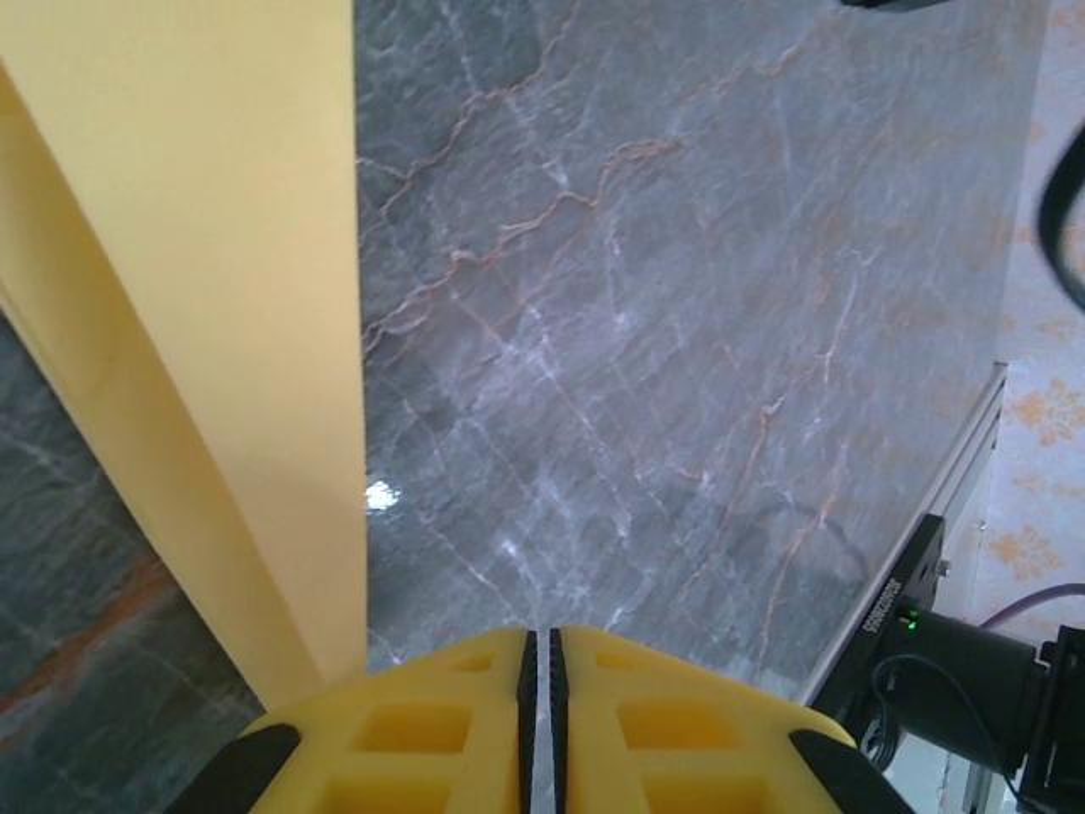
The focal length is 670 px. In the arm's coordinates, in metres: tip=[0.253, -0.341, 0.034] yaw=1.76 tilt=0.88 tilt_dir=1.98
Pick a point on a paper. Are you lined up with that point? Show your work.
Paper: pixel (202, 306)
Spot straight below the gripper: (438, 600)
Gap right in the picture ≈ -0.030 m
Gap up in the picture ≈ 0.051 m
Picture right, in the arm's axes = (cos(yaw), sin(yaw)) = (cos(1.76), sin(1.76)) = (-0.188, 0.982)
Picture up, in the arm's axes = (-sin(yaw), cos(yaw)) = (-0.982, -0.188)
Move = gap right × picture right + gap up × picture up = -0.030 × (-0.188, 0.982) + 0.051 × (-0.982, -0.188) = (-0.044, -0.039) m
Goal = tip + move = (0.253, -0.341) + (-0.044, -0.039) = (0.209, -0.380) m
Distance to move = √((-0.044)² + (-0.039)²) = 0.059 m
Lined up (within 0.02 m)? 0.059 ≥ 0.02, so no
